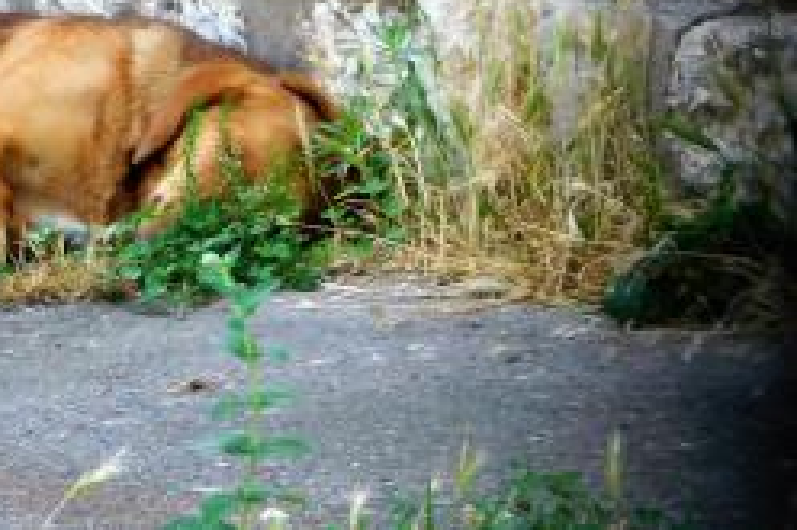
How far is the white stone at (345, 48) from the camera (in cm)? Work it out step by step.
Endpoints: (341, 0), (341, 100)
True size ≈ 20.5 cm
Size in the image = 100 - 0 = 100 px
Focal length ≈ 6510 px
Depth = focal length × true size / size in the image = 6510 × 20.5 / 100 = 1334.5 cm
